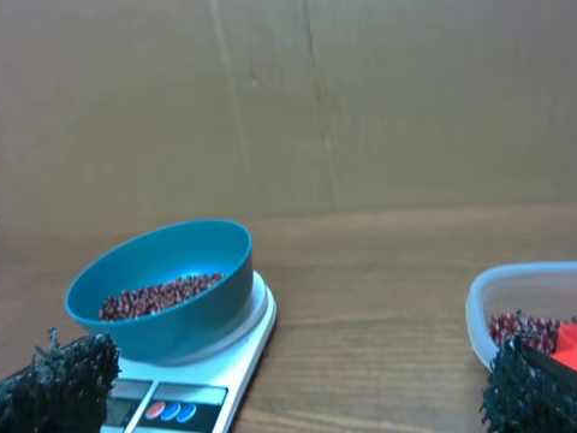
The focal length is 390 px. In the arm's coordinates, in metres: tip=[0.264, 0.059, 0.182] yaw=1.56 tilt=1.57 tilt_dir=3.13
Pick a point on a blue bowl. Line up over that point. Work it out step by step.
Blue bowl: pixel (204, 245)
Going straight down, the gripper lands: below the image
Gap right in the image: about -0.136 m
Gap up in the image: about 0.306 m
Image right, in the arm's axes = (cos(yaw), sin(yaw)) = (cos(1.56), sin(1.56)) = (0.011, 1.000)
Image up, in the arm's axes = (-sin(yaw), cos(yaw)) = (-1.000, 0.011)
Move = gap right * image right + gap up * image up = -0.136 * (0.011, 1.000) + 0.306 * (-1.000, 0.011) = (-0.307, -0.133) m
Target = tip + move = (0.264, 0.059) + (-0.307, -0.133) = (-0.043, -0.074) m
Length of the move = sqrt((-0.307)^2 + (-0.133)^2) = 0.335 m
Lined up already (within 0.02 m)? 0.335 >= 0.02, so no
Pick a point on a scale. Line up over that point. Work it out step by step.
Scale: pixel (180, 397)
Going straight down, the gripper lands: below the image
Gap right in the image: about -0.135 m
Gap up in the image: about 0.153 m
Image right, in the arm's axes = (cos(yaw), sin(yaw)) = (cos(1.56), sin(1.56)) = (0.011, 1.000)
Image up, in the arm's axes = (-sin(yaw), cos(yaw)) = (-1.000, 0.011)
Move = gap right * image right + gap up * image up = -0.135 * (0.011, 1.000) + 0.153 * (-1.000, 0.011) = (-0.154, -0.133) m
Target = tip + move = (0.264, 0.059) + (-0.154, -0.133) = (0.110, -0.074) m
Length of the move = sqrt((-0.154)^2 + (-0.133)^2) = 0.203 m
Lined up already (within 0.02 m)? 0.203 >= 0.02, so no
